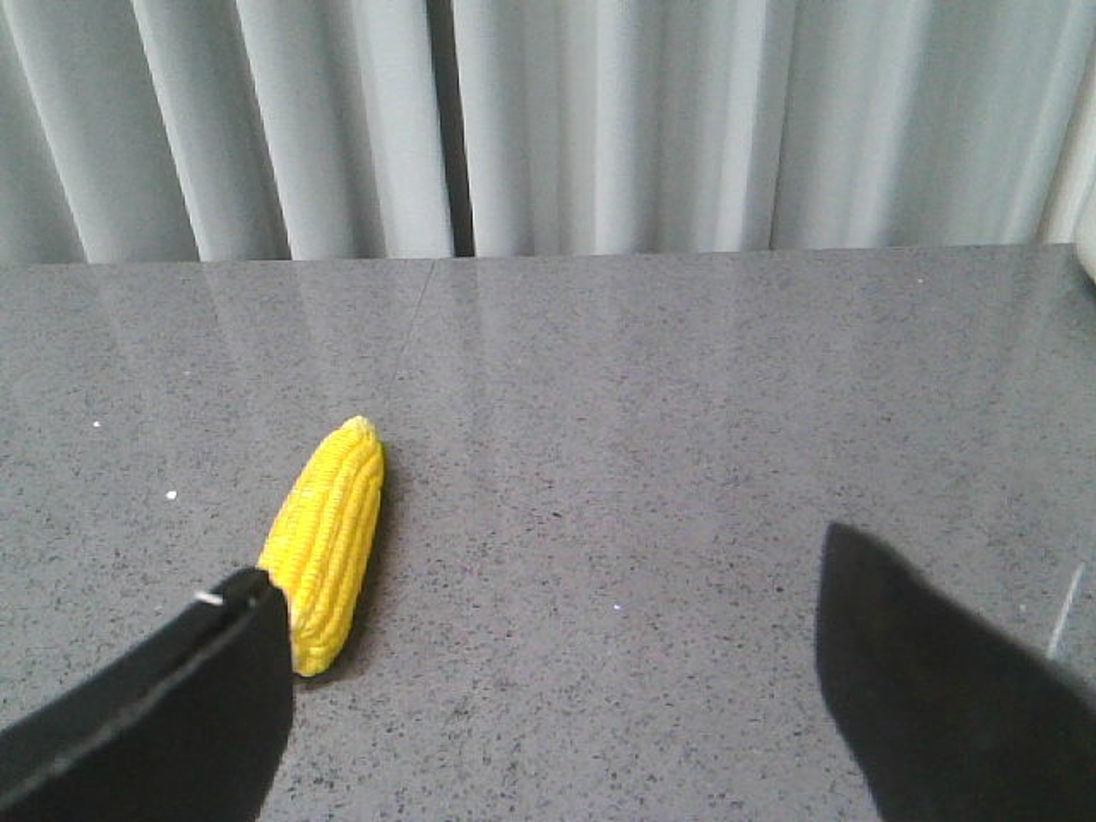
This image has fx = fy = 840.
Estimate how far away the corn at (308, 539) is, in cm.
40.8
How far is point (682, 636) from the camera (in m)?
0.404
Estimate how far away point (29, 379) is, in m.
0.627
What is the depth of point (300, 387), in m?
0.606
